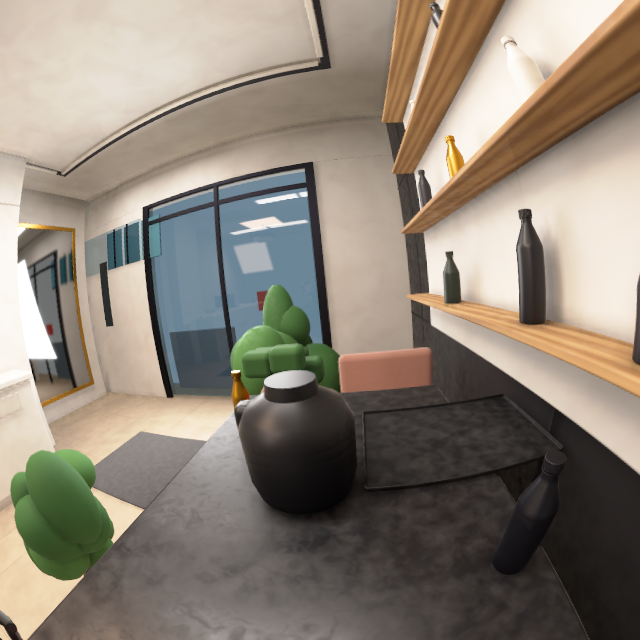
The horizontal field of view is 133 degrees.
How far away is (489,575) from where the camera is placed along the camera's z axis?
0.810 ft

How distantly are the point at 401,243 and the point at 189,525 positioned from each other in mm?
2881

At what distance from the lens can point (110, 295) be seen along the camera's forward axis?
131.17 inches

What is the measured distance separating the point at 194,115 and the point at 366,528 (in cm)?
331.2

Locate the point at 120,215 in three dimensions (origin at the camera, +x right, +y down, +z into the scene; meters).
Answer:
(-2.950, -1.545, 3.130)

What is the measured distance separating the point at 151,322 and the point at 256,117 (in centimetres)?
287.4

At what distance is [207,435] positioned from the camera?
2.388 metres

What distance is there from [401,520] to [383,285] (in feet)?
8.480

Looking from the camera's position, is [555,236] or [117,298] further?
[117,298]

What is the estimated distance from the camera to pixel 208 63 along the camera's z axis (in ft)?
4.571

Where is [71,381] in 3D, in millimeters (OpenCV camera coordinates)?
(-3595, 890, 2774)

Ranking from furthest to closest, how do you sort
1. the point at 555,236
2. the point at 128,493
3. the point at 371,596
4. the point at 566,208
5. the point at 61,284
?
the point at 61,284
the point at 128,493
the point at 555,236
the point at 566,208
the point at 371,596

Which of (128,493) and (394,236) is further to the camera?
(394,236)

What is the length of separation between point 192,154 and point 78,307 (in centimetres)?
279.5

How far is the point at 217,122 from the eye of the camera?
7.633 feet

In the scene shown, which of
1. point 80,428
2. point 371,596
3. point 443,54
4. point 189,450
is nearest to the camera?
point 371,596

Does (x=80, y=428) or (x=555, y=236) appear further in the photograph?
(x=80, y=428)

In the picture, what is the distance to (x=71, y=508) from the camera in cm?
45.7

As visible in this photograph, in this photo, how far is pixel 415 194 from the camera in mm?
1953

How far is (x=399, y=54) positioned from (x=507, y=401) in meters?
1.548

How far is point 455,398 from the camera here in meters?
1.490

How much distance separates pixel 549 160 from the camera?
1.214 feet

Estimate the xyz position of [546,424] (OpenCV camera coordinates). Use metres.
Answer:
(0.685, 0.316, 0.593)
